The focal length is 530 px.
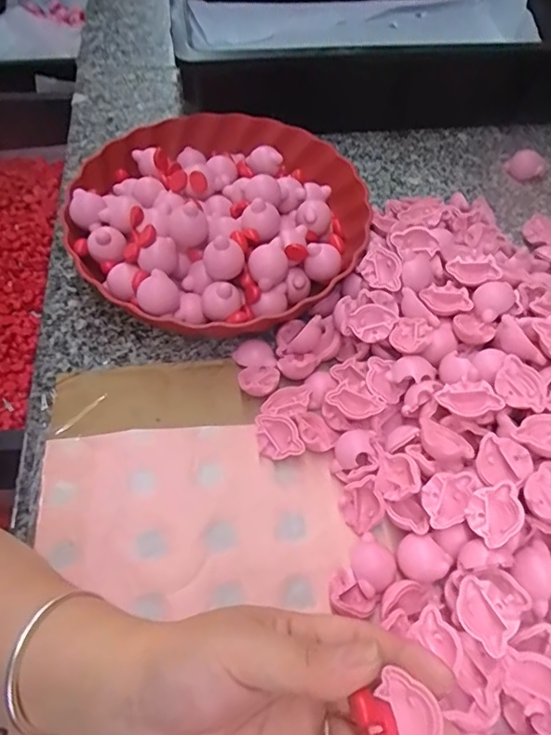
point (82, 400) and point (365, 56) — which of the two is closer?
point (82, 400)

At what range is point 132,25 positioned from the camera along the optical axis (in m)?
0.619

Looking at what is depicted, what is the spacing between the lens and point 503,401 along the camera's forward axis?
0.312 meters

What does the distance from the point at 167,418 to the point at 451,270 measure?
0.227 metres

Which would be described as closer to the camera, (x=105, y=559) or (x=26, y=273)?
(x=105, y=559)

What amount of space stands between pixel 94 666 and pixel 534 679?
0.206m

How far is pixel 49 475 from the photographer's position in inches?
13.37

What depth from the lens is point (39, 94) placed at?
2.574ft

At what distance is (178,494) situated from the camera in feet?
1.111

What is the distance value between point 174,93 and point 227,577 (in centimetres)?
50.4

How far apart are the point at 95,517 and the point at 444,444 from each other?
213 millimetres

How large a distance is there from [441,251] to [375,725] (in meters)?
0.311

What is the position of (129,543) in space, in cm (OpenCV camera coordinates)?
(-8.7, 10.6, 32.0)

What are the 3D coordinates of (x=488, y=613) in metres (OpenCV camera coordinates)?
(0.108, 0.125, 0.272)

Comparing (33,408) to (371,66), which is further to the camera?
(371,66)

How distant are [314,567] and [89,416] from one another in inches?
6.99

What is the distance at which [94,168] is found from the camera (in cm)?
43.8

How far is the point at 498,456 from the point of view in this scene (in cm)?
30.7

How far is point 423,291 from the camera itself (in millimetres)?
381

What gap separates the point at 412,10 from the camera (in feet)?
2.289

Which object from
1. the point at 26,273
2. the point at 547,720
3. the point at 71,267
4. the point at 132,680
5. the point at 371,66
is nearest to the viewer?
the point at 132,680

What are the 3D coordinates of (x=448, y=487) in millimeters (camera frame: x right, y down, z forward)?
(100, 70, 310)

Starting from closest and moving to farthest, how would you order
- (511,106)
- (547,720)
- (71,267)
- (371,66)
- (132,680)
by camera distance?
1. (132,680)
2. (547,720)
3. (71,267)
4. (371,66)
5. (511,106)
